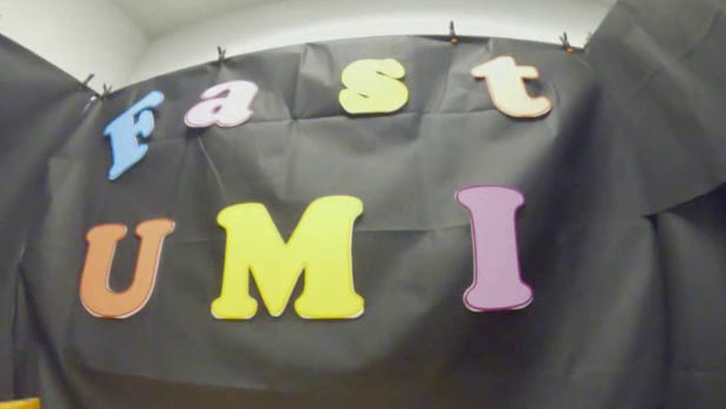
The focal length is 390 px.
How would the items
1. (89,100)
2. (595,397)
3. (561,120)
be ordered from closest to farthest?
(595,397)
(561,120)
(89,100)

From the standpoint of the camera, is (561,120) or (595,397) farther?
(561,120)

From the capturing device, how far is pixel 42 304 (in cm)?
88.5

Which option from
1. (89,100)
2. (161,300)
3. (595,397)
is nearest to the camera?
(595,397)

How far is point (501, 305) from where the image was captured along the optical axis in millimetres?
714

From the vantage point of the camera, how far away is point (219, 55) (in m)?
1.342

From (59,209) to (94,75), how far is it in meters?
0.860

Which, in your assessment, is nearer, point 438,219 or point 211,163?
point 438,219

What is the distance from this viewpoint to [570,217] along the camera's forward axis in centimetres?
82.4

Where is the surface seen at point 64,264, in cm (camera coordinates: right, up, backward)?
(-100.8, -14.3, -96.8)

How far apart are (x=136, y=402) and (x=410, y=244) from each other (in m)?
0.814

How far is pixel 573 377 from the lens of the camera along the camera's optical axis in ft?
2.047

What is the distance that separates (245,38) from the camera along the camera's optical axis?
4.825 feet

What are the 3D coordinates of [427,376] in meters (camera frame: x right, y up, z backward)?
(0.135, -0.387, -0.677)

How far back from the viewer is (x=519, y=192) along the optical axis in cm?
84.4

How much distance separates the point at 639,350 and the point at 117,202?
5.006 feet

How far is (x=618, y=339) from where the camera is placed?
63.2cm

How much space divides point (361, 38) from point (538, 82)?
25.35 inches

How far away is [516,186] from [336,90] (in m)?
0.633

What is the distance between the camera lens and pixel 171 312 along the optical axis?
31.75 inches

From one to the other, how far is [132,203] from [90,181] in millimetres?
318

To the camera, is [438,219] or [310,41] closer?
[438,219]

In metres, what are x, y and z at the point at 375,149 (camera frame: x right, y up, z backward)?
(0.032, 0.170, -1.004)
